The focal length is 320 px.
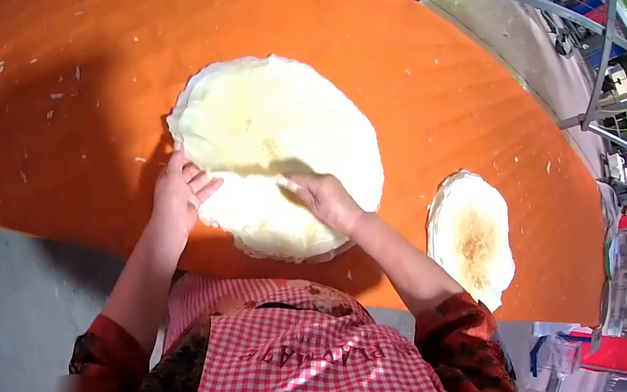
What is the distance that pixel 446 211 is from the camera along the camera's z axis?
75.0cm

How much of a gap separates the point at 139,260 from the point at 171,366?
0.521ft

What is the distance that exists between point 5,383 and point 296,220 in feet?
5.73

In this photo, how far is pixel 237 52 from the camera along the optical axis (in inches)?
24.00

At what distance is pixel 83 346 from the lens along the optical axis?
26.4 centimetres

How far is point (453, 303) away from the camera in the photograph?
1.236 ft

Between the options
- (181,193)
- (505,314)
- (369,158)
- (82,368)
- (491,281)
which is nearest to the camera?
(82,368)

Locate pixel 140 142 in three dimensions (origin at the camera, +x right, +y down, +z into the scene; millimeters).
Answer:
(-300, -103, 499)

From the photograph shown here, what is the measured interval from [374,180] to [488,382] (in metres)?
0.47

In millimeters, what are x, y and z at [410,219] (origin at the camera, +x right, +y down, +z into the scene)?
(226, 50, 719)

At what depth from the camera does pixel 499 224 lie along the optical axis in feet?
2.87

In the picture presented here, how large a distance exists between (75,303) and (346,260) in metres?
1.12

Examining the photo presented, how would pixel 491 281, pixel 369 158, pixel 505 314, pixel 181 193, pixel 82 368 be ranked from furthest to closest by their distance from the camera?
pixel 505 314
pixel 491 281
pixel 369 158
pixel 181 193
pixel 82 368

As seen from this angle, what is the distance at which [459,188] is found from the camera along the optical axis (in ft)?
2.60

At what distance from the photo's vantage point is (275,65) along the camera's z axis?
0.62 metres

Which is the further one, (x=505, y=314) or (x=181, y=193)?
(x=505, y=314)

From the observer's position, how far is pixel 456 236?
76.6 centimetres

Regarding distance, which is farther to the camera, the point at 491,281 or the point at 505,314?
the point at 505,314

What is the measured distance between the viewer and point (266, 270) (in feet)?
1.89

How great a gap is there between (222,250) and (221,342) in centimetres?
28.0

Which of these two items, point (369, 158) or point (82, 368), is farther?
point (369, 158)

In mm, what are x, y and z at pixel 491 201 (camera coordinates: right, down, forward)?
(549, -1, 866)

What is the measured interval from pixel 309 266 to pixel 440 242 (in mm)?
349
